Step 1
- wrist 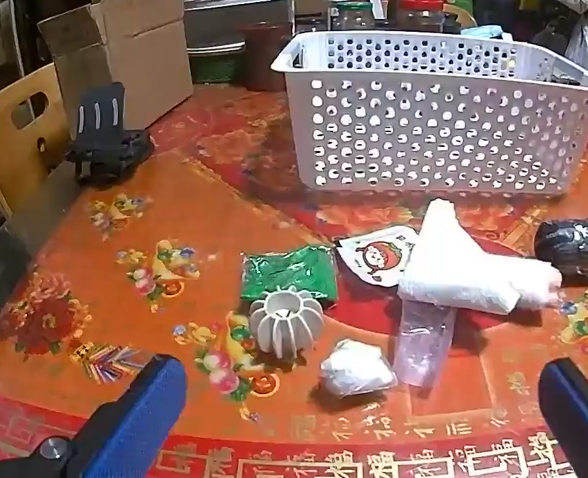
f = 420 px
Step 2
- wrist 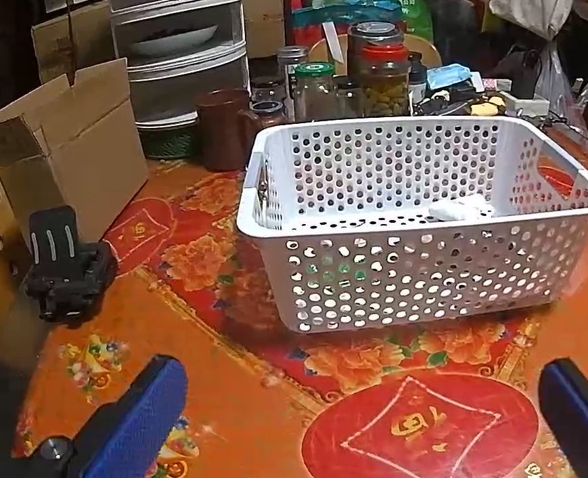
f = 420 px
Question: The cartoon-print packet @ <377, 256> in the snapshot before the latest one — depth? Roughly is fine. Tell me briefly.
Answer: Around 0.30 m.

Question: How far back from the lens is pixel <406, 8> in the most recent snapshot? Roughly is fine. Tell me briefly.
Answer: Looks like 1.06 m.

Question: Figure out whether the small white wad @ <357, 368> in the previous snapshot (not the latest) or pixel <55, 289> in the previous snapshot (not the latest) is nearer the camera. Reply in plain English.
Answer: The small white wad @ <357, 368> in the previous snapshot (not the latest), by the look of it.

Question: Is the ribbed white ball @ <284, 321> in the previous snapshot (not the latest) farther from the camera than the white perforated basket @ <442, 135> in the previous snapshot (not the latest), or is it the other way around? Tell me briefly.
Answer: That would be the white perforated basket.

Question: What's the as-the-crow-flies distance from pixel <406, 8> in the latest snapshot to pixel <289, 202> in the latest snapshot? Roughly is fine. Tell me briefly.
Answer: Approximately 0.92 m.

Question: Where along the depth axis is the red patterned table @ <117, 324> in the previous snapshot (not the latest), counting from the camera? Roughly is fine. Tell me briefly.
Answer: The depth is 0.28 m.

